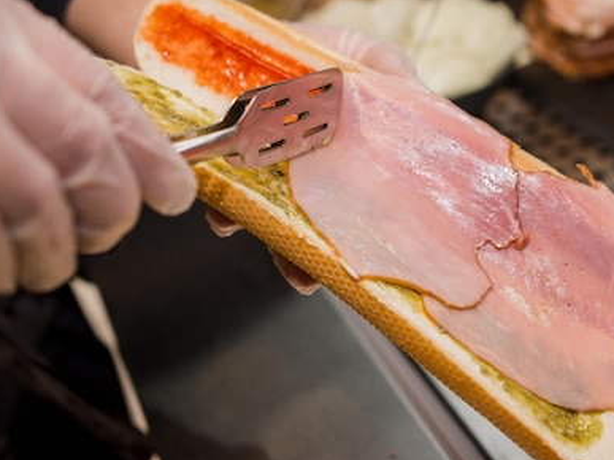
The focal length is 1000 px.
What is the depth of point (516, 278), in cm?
42.5
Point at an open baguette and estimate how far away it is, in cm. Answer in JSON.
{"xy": [384, 300], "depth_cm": 42.5}
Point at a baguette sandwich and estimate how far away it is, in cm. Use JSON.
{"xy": [445, 238], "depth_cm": 42.8}
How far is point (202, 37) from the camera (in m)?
0.476
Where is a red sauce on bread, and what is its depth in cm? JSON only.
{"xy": [214, 51], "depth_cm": 47.2}
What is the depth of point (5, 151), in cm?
29.5
